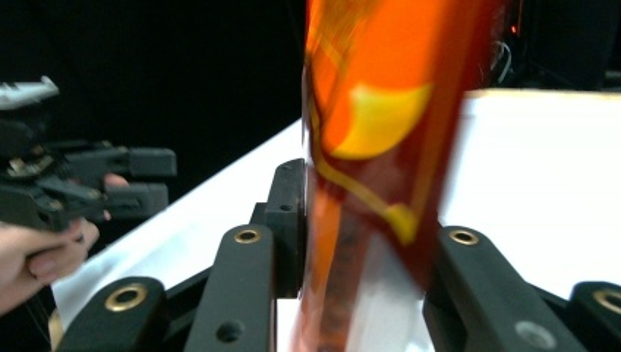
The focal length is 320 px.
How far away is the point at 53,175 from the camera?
0.795 ft

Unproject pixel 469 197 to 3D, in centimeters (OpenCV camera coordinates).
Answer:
(13.8, 1.9, 27.4)

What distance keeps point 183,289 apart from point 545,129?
0.376 meters

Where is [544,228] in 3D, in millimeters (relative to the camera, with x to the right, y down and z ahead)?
(169, 38, 228)

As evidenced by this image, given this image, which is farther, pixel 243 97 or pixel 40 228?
pixel 243 97

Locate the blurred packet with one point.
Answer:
[374, 147]

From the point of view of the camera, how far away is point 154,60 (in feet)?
2.969

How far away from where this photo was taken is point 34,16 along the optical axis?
724mm

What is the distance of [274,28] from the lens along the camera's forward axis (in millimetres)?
1143

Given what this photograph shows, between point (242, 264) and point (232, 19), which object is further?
point (232, 19)

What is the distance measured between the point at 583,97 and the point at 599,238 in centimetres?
22.4

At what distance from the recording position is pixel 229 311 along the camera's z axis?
5.2 cm

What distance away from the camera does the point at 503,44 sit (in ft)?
5.252

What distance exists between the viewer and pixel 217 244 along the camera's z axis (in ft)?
1.049

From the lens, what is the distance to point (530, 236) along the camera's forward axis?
0.739 feet

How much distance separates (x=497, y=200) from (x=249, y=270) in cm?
26.0

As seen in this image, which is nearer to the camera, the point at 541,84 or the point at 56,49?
the point at 56,49

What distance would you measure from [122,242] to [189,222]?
0.085 m
